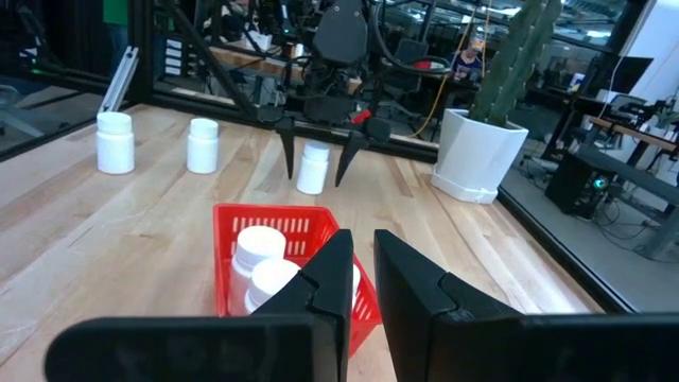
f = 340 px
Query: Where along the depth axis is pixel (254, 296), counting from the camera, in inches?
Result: It's roughly 8.7 inches from the lens.
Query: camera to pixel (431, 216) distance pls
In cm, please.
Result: About 53.8 centimetres from the camera.
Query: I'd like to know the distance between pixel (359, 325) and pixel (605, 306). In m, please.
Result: Roughly 0.359 metres in a straight line.
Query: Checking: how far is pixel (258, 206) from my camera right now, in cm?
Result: Approximately 33.7 centimetres.
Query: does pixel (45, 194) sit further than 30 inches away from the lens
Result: No
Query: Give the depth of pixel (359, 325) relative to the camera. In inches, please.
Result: I'd estimate 9.1 inches.
